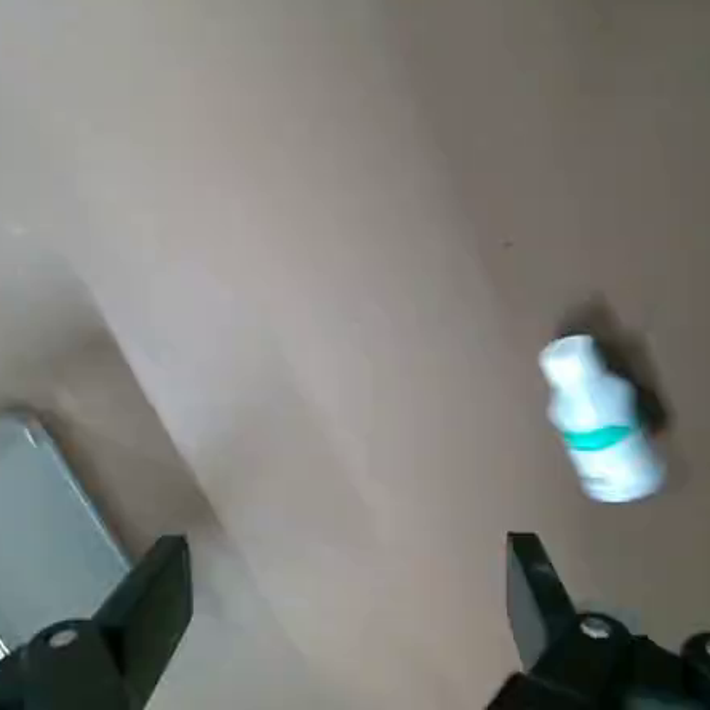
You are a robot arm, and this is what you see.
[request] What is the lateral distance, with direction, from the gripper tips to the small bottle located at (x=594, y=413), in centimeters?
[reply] right 12.7 centimeters
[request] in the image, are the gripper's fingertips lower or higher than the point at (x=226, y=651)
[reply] higher
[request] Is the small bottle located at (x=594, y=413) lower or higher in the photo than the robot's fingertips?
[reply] higher
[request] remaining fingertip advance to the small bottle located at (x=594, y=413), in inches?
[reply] 7.9 inches
